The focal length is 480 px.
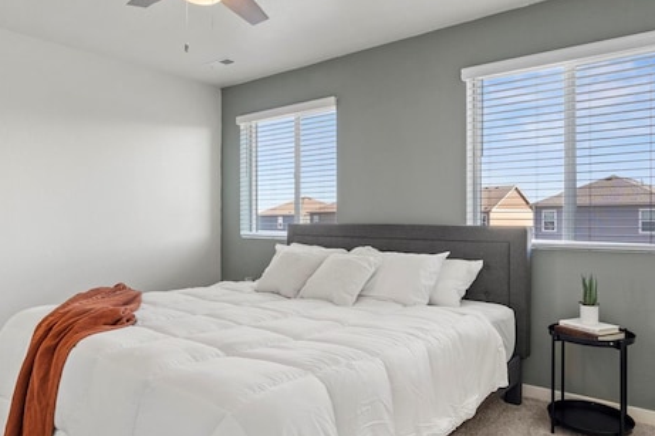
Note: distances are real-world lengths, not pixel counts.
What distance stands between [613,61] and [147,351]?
10.2 ft

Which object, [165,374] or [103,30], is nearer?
[165,374]

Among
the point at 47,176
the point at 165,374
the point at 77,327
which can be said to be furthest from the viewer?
the point at 47,176

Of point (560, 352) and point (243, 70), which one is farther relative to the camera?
point (243, 70)

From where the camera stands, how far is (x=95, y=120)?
14.3 feet

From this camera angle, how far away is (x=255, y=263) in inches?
201

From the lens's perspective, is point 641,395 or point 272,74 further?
point 272,74

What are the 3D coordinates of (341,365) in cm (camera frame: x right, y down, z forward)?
(5, 55, 178)

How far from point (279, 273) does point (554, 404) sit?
1.98 m

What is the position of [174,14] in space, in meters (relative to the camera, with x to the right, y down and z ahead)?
(-1.11, -1.48, 3.50)

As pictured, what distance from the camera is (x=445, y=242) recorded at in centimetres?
347

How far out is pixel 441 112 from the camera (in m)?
3.69

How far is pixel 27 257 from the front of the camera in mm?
3923

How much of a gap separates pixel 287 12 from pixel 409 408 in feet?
9.02

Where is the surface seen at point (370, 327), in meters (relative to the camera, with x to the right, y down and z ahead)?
(0.21, 0.54, 2.36)

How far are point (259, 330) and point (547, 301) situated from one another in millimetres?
1992

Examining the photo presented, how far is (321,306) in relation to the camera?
297 centimetres

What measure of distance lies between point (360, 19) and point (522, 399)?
290cm

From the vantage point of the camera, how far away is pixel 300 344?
80.2 inches

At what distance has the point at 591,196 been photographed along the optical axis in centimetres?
303

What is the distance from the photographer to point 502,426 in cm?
277

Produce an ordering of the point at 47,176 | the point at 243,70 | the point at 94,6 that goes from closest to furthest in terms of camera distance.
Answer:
1. the point at 94,6
2. the point at 47,176
3. the point at 243,70

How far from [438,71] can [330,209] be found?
1584mm
